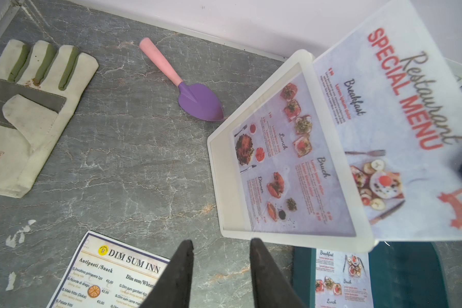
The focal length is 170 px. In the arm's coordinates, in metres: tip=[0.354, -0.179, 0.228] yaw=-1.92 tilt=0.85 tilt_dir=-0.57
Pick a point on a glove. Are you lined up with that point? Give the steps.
Glove: at (23, 107)
Where the gripper would land if it went straight down: (188, 230)
Offset right in the image ≈ -0.278 m
Offset up in the image ≈ 0.178 m
Image right, in the arm's axes = (cos(yaw), sin(yaw)) = (cos(-1.92), sin(-1.92)) = (-0.342, -0.940)
Image up, in the arm's axes = (-sin(yaw), cos(yaw)) = (0.940, -0.342)
Move = offset right · image right + offset up · image up = -0.278 · (-0.342, -0.940) + 0.178 · (0.940, -0.342) = (0.262, 0.200) m
Target = tip + move = (0.354, -0.179) + (0.262, 0.200) = (0.616, 0.021) m
Length of the move = √(0.262² + 0.200²) = 0.330 m
Lined up (within 0.02 m)? 0.330 ≥ 0.02, so no
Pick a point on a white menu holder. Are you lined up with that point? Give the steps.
White menu holder: at (235, 227)
Where the gripper would land if it went straight down: (188, 230)
Offset right in the image ≈ 0.067 m
Offset up in the image ≈ 0.005 m
Image right, in the arm's axes = (cos(yaw), sin(yaw)) = (cos(-1.92), sin(-1.92)) = (-0.342, -0.940)
Image up, in the arm's axes = (-sin(yaw), cos(yaw)) = (0.940, -0.342)
Move = offset right · image right + offset up · image up = 0.067 · (-0.342, -0.940) + 0.005 · (0.940, -0.342) = (-0.018, -0.065) m
Target = tip + move = (0.354, -0.179) + (-0.018, -0.065) = (0.336, -0.244) m
Length of the move = √((-0.018)² + (-0.065)²) = 0.067 m
Lined up (within 0.02 m)? 0.067 ≥ 0.02, so no
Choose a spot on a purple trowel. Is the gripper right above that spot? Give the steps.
Purple trowel: at (199, 102)
Where the gripper would land if it went straight down: (188, 230)
Offset right in the image ≈ 0.009 m
Offset up in the image ≈ 0.229 m
Image right, in the arm's axes = (cos(yaw), sin(yaw)) = (cos(-1.92), sin(-1.92)) = (-0.342, -0.940)
Image up, in the arm's axes = (-sin(yaw), cos(yaw)) = (0.940, -0.342)
Move = offset right · image right + offset up · image up = 0.009 · (-0.342, -0.940) + 0.229 · (0.940, -0.342) = (0.212, -0.087) m
Target = tip + move = (0.354, -0.179) + (0.212, -0.087) = (0.566, -0.266) m
Length of the move = √(0.212² + (-0.087)²) = 0.229 m
Lined up (within 0.02 m)? 0.229 ≥ 0.02, so no
